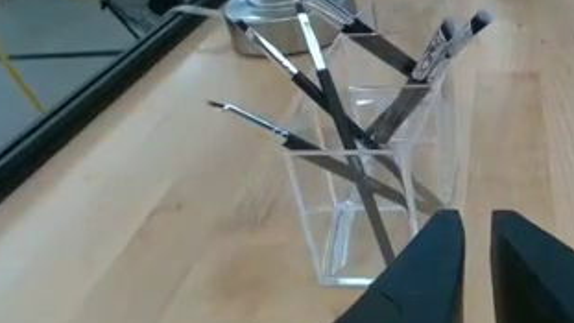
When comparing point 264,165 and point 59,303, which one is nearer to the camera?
point 59,303

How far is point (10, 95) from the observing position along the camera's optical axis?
293.9 centimetres

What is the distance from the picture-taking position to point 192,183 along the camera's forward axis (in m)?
0.41

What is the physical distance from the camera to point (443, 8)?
0.57 meters

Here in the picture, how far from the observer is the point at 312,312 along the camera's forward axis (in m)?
0.29

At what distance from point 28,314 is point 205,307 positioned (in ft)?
0.30

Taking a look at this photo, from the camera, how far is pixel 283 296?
0.990ft

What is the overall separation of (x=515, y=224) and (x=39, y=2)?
14.647 ft

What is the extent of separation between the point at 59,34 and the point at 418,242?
377.0 cm

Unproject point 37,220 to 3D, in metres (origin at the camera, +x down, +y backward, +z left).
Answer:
(0.035, -0.407, 0.149)

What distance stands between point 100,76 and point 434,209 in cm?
34.0

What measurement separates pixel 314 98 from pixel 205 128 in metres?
0.18

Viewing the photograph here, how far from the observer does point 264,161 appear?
407mm

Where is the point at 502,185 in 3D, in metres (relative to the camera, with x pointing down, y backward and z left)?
(0.014, -0.329, -0.123)

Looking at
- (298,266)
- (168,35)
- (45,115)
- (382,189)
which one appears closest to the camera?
(382,189)

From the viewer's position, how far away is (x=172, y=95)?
20.62 inches

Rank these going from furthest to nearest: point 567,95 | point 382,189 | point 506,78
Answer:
point 506,78 → point 567,95 → point 382,189

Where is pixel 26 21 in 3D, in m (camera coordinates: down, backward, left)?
(-0.842, -3.881, 1.511)

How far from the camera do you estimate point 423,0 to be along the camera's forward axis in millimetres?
601

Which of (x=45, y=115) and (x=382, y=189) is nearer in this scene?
(x=382, y=189)

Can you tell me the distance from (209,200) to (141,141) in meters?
0.11

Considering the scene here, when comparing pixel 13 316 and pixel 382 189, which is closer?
pixel 382 189

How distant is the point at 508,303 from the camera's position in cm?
8.6
